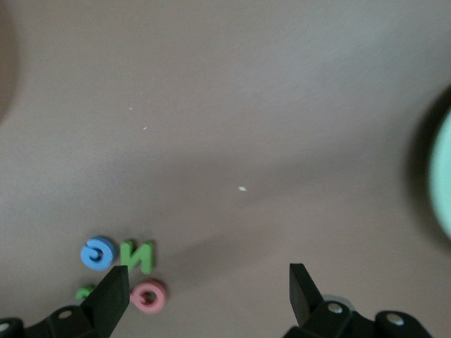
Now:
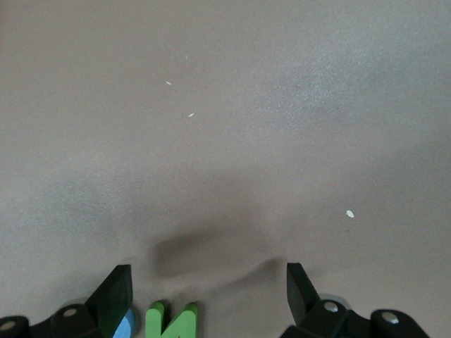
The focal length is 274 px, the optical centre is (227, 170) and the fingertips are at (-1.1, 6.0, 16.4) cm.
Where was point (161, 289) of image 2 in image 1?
[130, 232]
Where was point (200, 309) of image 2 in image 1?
[154, 245]
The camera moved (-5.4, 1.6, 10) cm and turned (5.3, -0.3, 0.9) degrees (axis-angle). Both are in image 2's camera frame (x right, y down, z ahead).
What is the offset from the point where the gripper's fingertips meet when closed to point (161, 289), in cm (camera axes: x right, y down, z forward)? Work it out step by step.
In image 1: (130, 232)
Lens distortion: small
With the camera's turn undone = (130, 232) rotated by (-5.3, 0.3, -0.9) degrees = (130, 261)
Shift in x = 130 - 161 = -31 px
Pixels from centre = 130 - 227 = -97 px
Depth = (focal length · move right - pixels from centre · move ahead) / shift = (274 · (-5.4) - (-97) · 10) / (-31) = (-1479.6 - (-970)) / (-31) = -509.6 / (-31) = 16.4 cm
Right of the camera = (x - centre x) · depth / focal length = (161 - 227) · 16.4 / 274 = -4.0 cm
Down from the camera = (y - centre y) · depth / focal length = (289 - 170) · 16.4 / 274 = 7.1 cm
From the fingertips = (right, down, depth) - fingertips = (-4.0, 7.1, 16.4) - (-1.1, 6.0, 16.4) = (-2.9, 1.1, 0.0) cm
If I closed now, would that point be between the fingertips? maybe
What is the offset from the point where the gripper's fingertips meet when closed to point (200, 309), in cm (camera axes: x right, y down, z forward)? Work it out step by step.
In image 1: (154, 245)
Lens distortion: small
With the camera's turn undone = (154, 245) rotated by (-5.3, 0.3, -0.9) degrees = (155, 274)
Shift in x = 155 - 200 = -45 px
Pixels from centre = 155 - 227 = -72 px
Depth = (focal length · move right - pixels from centre · move ahead) / shift = (274 · (-5.4) - (-72) · 10) / (-45) = (-1479.6 - (-720)) / (-45) = -759.6 / (-45) = 16.9 cm
Right of the camera = (x - centre x) · depth / focal length = (200 - 227) · 16.9 / 274 = -1.7 cm
Down from the camera = (y - centre y) · depth / focal length = (309 - 170) · 16.9 / 274 = 8.6 cm
From the fingertips = (right, down, depth) - fingertips = (-1.7, 8.6, 16.9) - (-1.1, 6.0, 16.4) = (-0.6, 2.6, 0.5) cm
If I closed now, would that point be between the fingertips? no
